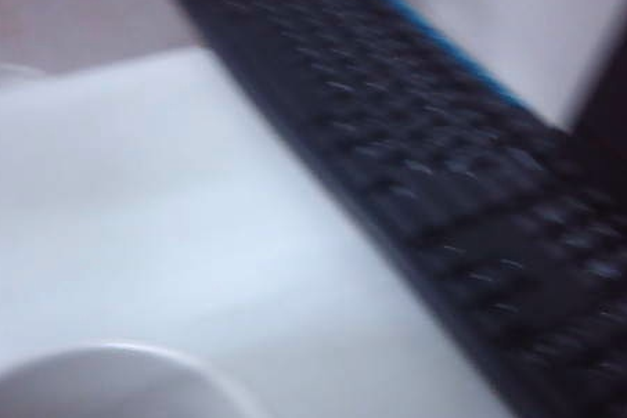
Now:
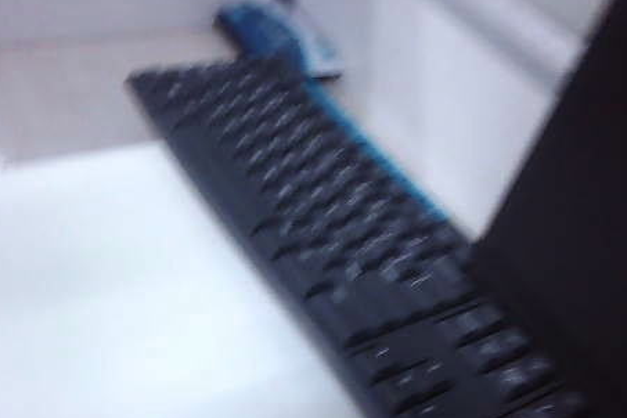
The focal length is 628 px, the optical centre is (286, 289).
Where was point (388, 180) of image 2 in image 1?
[453, 67]
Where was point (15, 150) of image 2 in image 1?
[55, 67]
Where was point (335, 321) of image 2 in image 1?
[397, 217]
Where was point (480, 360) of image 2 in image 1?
[565, 253]
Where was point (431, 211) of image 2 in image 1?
[503, 96]
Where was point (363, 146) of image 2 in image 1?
[424, 33]
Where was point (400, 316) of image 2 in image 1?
[471, 209]
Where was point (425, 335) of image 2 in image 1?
[499, 229]
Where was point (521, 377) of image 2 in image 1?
[609, 269]
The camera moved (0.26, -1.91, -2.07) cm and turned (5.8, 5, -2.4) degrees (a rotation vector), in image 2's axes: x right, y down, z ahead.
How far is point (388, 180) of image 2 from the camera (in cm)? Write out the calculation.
In image 1: (453, 67)
Lens distortion: small
With the camera's turn undone = (453, 67) rotated by (-5.8, -5, 2.4) degrees = (399, 145)
Disparity in y = 145 − 180 = -35 px
Pixels from centre = 145 − 289 = -144 px
Depth = (focal length × move down − pixels from centre × move ahead) / disparity = (628 × (-1.91) − (-144) × (-2.07)) / (-35) = (-1199.48 − 298.08) / (-35) = -1497.56 / (-35) = 42.8 cm
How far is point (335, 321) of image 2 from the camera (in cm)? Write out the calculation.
In image 1: (397, 217)
Lens distortion: small
With the camera's turn undone = (397, 217) rotated by (-5.8, -5, 2.4) degrees = (342, 285)
Disparity in y = 285 − 321 = -36 px
Pixels from centre = 285 − 289 = -4 px
Depth = (focal length × move down − pixels from centre × move ahead) / disparity = (628 × (-1.91) − (-4) × (-2.07)) / (-36) = (-1199.48 − 8.28) / (-36) = -1207.76 / (-36) = 33.5 cm
